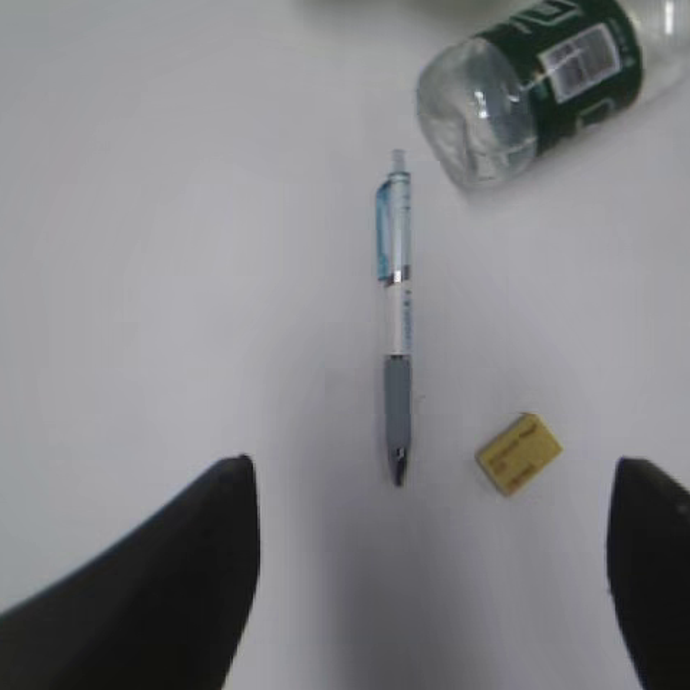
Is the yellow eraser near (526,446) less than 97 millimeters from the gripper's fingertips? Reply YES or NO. NO
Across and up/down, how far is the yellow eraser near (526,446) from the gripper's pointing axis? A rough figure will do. Right 0.04 meters and down 0.09 meters
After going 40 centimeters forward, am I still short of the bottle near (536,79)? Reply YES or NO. NO
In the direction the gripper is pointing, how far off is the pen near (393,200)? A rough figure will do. ~0.21 meters
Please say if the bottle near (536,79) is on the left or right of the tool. Right
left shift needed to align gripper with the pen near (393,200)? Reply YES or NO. YES
